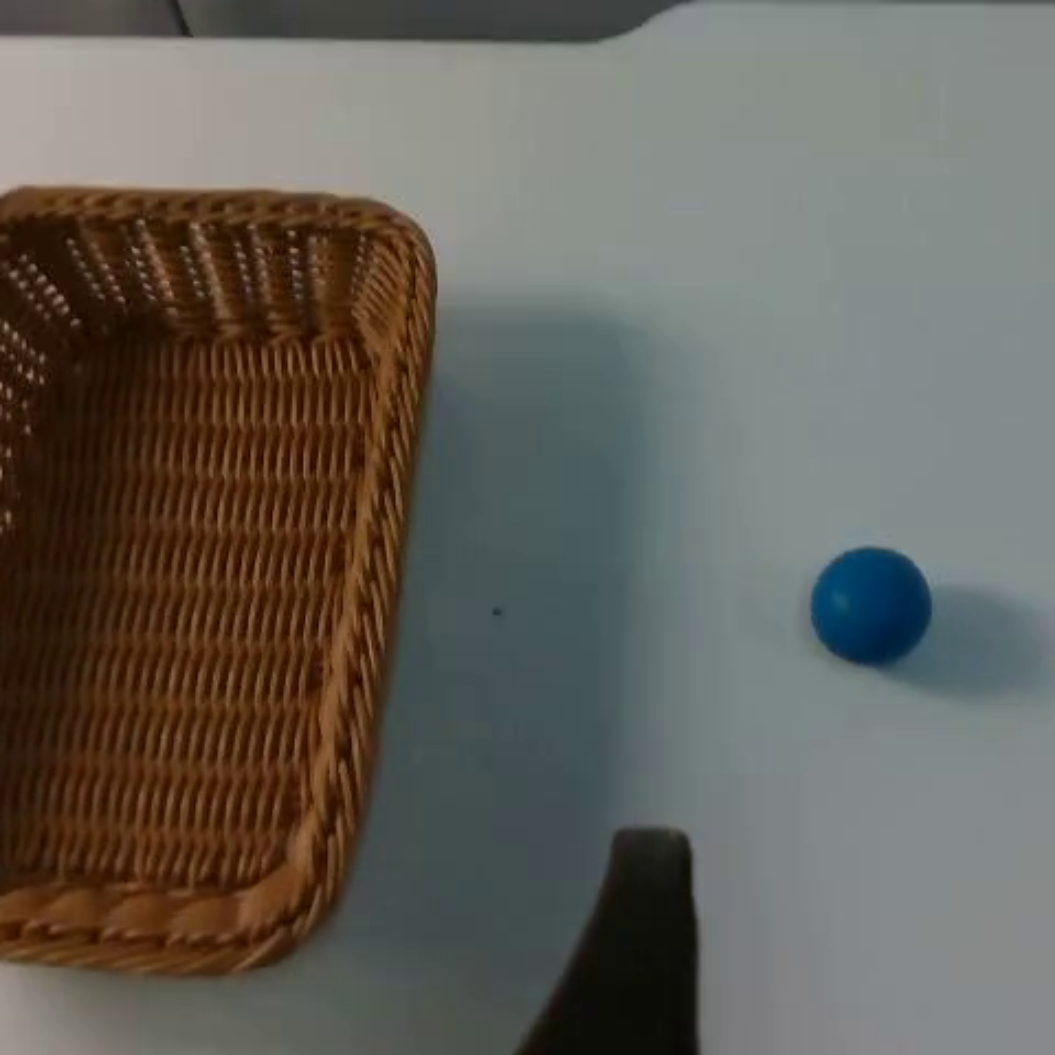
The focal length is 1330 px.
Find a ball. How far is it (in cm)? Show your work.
Position in the image: (873, 603)
Opposite edges: (809, 607), (933, 607)
Span in the image = 933 − 809 = 124 px
Actual span ≈ 4.4 cm
Depth = focal length × actual span ÷ span in the image = 1330 × 4.4 ÷ 124 = 47.2 cm
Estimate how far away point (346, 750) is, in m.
0.449
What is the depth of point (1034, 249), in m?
0.585
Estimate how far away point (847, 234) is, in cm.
59.6
